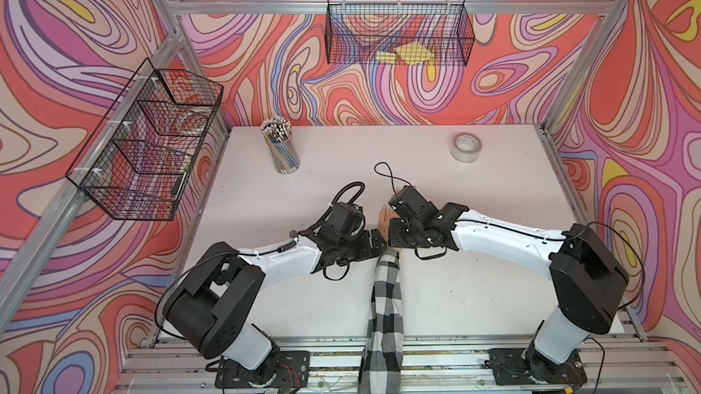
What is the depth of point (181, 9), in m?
0.892
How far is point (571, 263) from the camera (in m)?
0.456
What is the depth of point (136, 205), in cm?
81.4
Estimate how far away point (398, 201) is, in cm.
69.3
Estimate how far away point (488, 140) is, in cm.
120.1
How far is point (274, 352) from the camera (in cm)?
66.3
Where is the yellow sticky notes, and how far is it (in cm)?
(414, 53), 93.1 cm
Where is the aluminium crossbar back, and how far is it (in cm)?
(176, 6), 89.5 cm
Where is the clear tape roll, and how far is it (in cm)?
(466, 147), 116.2 cm
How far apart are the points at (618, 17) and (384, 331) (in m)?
1.016
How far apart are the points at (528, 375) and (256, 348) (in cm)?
57.8
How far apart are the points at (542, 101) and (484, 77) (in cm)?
25.5
